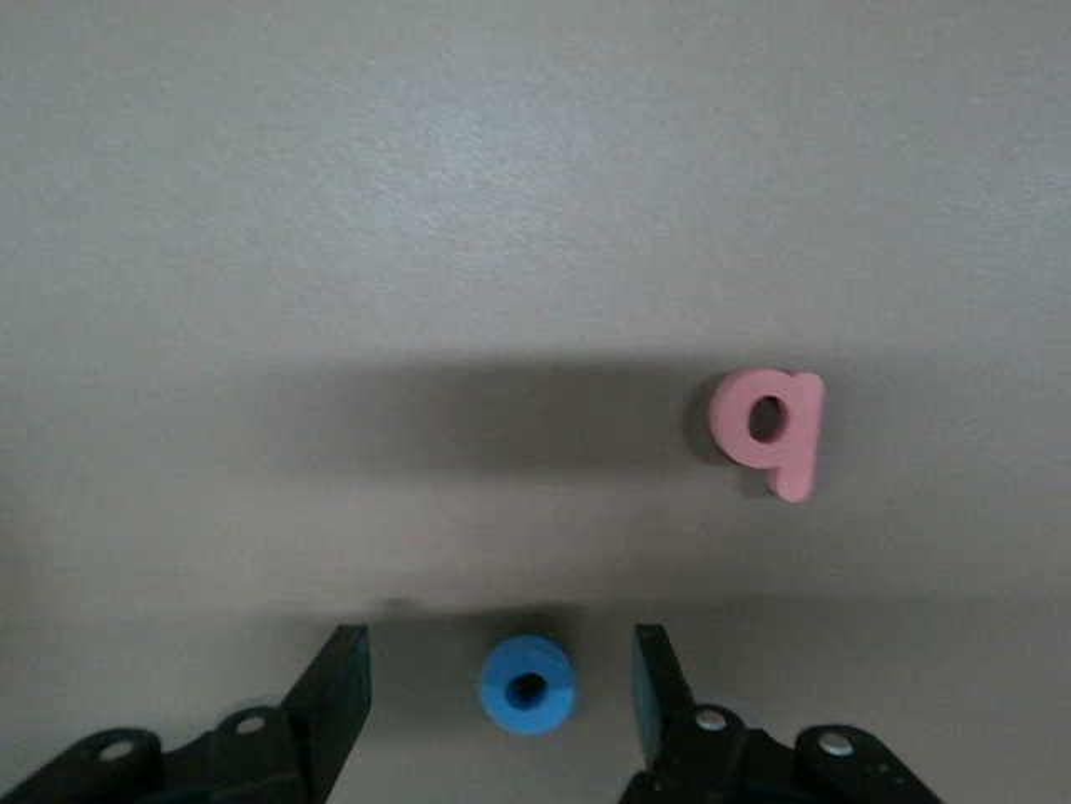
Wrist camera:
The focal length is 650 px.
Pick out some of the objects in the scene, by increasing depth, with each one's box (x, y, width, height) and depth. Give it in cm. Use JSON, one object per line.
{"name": "pink letter q", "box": [710, 368, 113, 134], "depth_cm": 15.8}
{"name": "blue ring", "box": [480, 635, 96, 100], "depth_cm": 17.5}

